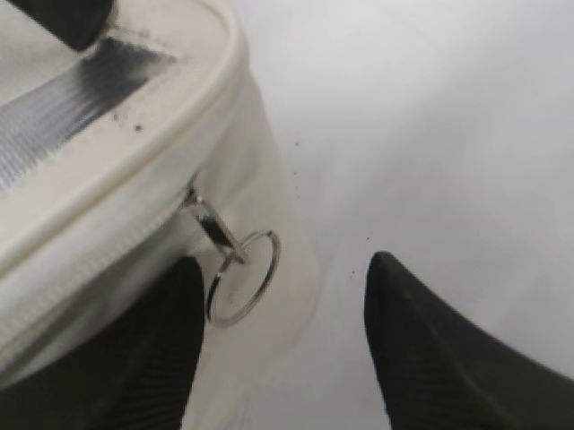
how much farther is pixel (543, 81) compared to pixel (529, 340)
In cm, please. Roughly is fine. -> 5 cm
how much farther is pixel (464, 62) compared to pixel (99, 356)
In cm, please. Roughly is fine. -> 19 cm
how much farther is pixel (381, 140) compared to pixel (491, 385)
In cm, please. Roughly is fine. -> 19 cm
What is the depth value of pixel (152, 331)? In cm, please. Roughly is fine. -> 8 cm
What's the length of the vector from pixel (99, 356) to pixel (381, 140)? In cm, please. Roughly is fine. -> 20 cm
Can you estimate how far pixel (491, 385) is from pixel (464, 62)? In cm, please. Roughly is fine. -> 24 cm
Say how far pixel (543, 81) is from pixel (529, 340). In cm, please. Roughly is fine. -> 14 cm
